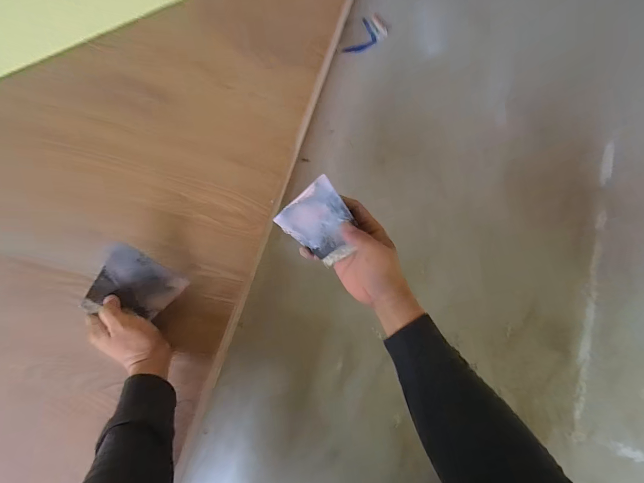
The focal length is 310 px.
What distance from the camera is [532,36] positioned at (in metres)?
0.649

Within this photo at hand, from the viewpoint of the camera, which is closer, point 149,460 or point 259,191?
point 149,460

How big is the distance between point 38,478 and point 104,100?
577 millimetres

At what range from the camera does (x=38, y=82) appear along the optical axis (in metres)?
0.529

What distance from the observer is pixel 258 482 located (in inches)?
20.97

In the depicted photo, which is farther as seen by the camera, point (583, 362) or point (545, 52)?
point (545, 52)

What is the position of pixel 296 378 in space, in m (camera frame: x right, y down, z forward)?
(-0.045, 0.244, 0.558)

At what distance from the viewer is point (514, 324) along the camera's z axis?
1.911 feet

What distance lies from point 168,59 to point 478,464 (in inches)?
29.94

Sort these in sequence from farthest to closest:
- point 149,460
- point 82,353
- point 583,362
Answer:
point 583,362, point 82,353, point 149,460

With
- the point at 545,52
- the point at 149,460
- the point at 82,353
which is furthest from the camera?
the point at 545,52

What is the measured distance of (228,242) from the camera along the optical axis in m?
0.505

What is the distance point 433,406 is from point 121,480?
0.338 m

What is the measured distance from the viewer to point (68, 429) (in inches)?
18.73

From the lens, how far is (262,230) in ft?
1.709

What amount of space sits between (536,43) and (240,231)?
0.708 m

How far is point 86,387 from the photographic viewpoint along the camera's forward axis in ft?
1.664

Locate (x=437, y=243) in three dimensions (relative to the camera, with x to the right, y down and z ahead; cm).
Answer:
(22.9, 0.4, 61.9)

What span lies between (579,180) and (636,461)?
500 mm

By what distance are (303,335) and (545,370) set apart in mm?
444

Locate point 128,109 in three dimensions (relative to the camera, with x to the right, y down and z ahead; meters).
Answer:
(-0.330, -0.225, 0.535)

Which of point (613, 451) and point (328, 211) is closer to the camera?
point (328, 211)

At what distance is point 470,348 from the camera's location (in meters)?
0.570
